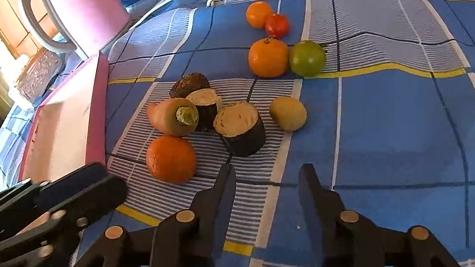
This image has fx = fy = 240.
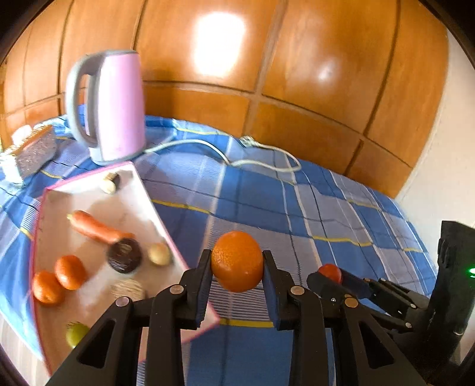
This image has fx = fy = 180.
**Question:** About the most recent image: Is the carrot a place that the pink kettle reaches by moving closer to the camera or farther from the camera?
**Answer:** closer

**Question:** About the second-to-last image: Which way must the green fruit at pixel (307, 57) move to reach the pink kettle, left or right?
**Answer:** left

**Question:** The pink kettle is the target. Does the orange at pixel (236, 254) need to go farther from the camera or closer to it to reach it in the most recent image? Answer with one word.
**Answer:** farther

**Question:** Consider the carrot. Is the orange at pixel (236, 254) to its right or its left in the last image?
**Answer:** right

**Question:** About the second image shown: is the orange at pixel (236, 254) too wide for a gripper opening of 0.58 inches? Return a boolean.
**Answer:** true

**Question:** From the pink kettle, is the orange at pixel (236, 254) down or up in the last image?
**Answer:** down

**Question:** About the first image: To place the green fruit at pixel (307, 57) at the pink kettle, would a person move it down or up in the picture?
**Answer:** up

